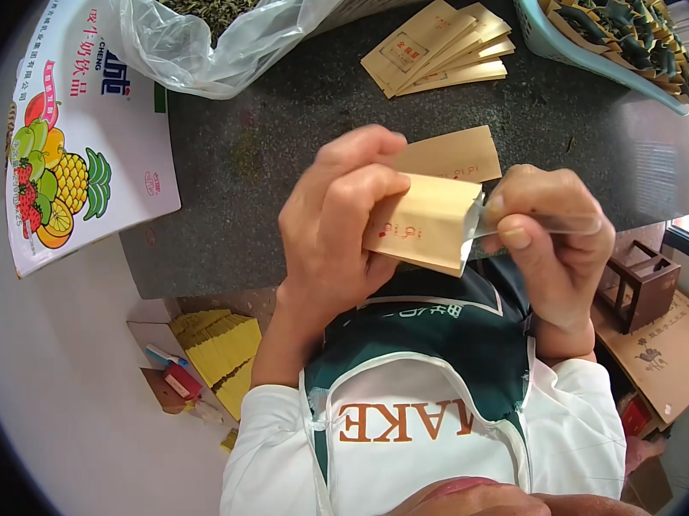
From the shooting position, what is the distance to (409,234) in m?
0.131

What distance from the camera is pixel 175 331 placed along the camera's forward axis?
129.2 centimetres

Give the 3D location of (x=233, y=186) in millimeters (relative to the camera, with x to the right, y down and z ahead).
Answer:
(-131, -82, 282)

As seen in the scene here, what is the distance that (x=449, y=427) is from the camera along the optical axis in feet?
0.534

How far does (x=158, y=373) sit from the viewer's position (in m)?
0.987

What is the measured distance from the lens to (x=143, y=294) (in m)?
0.420

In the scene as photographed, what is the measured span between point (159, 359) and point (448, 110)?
1530mm

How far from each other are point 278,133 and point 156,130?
0.183m

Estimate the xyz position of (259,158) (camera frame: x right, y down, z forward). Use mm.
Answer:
(-94, -106, 262)

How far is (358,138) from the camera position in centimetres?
12.6

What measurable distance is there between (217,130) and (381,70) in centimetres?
19.9

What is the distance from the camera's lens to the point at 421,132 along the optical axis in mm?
218

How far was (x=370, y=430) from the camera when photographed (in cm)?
17.9

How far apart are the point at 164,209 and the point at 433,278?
0.363 metres

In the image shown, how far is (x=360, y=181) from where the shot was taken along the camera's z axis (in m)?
0.116

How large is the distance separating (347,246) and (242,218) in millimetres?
207

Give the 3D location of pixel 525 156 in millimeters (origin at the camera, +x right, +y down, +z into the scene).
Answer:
(173, -97, 197)
